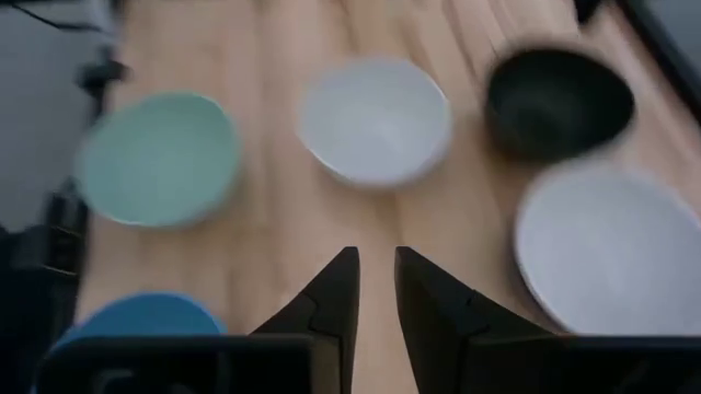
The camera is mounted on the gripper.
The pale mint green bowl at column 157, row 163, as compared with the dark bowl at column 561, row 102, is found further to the left in the image.
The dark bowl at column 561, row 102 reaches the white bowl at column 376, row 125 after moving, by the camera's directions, 218 millimetres left, 28 millimetres down and 2 millimetres back.
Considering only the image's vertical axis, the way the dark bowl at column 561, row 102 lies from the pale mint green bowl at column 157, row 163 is up.
